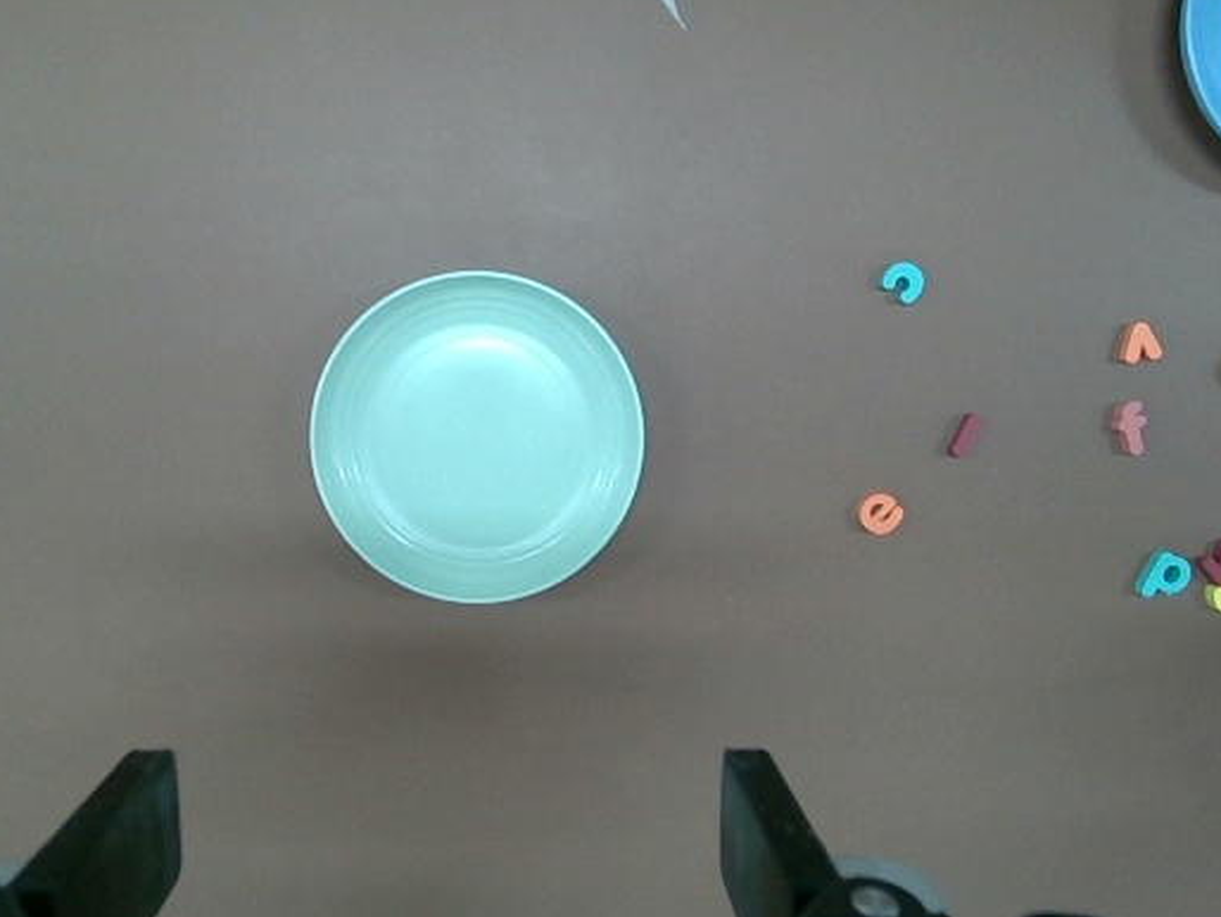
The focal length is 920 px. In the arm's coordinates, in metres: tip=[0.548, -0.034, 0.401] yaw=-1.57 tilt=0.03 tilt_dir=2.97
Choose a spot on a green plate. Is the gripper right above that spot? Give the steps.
Green plate: at (473, 433)
Going straight down, the gripper lands at: (498, 445)
Error right in the picture: about -0.015 m
Error up in the picture: about 0.007 m
Picture right, in the arm's axes = (cos(yaw), sin(yaw)) = (cos(-1.57), sin(-1.57)) = (0.001, -1.000)
Picture up, in the arm's axes = (-sin(yaw), cos(yaw)) = (1.000, 0.001)
Move = error right * picture right + error up * picture up = -0.015 * (0.001, -1.000) + 0.007 * (1.000, 0.001) = (0.007, 0.015) m
Goal = tip + move = (0.548, -0.034) + (0.007, 0.015) = (0.555, -0.019) m
Length of the move = sqrt(0.007^2 + 0.015^2) = 0.017 m
Lined up (within 0.02 m)? 0.017 < 0.02, so yes
